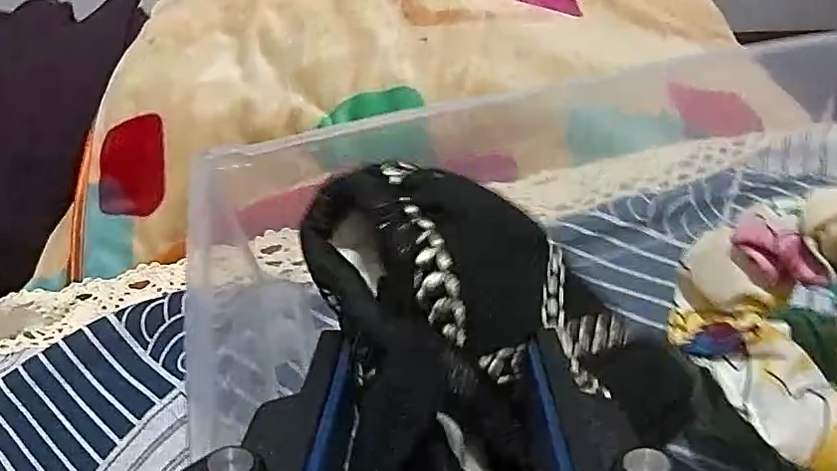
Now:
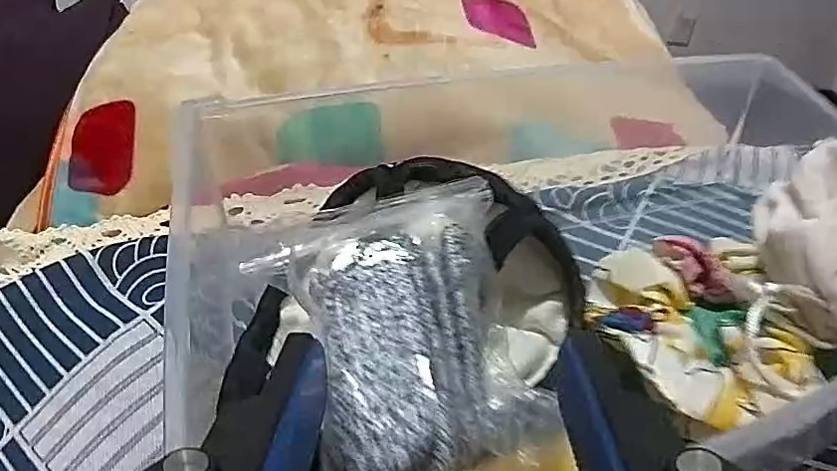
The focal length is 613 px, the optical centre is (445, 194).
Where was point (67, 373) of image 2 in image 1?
[103, 461]
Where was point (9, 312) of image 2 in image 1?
[35, 389]
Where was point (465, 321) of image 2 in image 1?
moved
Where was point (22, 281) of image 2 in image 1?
[45, 352]
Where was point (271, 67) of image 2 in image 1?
[302, 64]
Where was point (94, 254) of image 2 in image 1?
[119, 316]
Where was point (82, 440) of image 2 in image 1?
out of view
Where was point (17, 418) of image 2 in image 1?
out of view
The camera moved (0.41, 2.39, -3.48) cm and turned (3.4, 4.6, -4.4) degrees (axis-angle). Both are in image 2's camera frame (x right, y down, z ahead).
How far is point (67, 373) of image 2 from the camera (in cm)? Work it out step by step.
Match in image 1: (103, 461)
Lens distortion: too large to triangulate
Depth ≈ 19.2 cm
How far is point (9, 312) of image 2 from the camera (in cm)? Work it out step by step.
Match in image 1: (35, 389)
Lens distortion: too large to triangulate
Depth ≈ 20.6 cm
